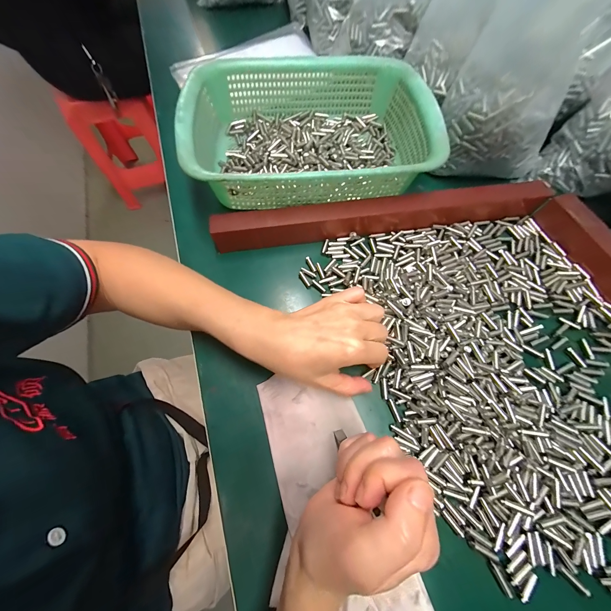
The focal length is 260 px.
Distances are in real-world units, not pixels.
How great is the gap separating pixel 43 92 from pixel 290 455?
133.6 cm

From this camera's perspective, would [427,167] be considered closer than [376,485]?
No

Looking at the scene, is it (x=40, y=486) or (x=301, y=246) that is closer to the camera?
(x=40, y=486)

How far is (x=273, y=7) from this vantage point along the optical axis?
1.853 ft

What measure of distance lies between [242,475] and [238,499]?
0.017 meters

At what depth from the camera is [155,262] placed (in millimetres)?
262

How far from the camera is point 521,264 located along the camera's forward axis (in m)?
0.301

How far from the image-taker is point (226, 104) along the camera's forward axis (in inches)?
14.44

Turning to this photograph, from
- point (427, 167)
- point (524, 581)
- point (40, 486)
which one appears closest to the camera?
point (40, 486)

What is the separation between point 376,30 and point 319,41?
15.2 cm

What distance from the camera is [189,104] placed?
0.307 m

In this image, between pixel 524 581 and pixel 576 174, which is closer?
pixel 524 581

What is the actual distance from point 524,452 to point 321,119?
0.474 metres

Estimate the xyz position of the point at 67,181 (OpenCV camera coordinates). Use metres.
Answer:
(-1.068, -0.556, 1.159)

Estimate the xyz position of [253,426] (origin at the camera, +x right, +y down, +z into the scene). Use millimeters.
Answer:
(-48, 113, 243)

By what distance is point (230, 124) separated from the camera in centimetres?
37.9

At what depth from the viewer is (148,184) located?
4.007 ft

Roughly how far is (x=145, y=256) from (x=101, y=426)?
17.6cm

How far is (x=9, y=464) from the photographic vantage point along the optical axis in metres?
0.156

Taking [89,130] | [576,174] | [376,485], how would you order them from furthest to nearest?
[89,130] > [576,174] > [376,485]

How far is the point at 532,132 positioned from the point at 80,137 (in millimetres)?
1435

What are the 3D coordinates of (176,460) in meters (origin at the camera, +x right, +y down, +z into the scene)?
(-0.186, 0.224, 0.373)

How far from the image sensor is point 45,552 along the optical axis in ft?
0.494
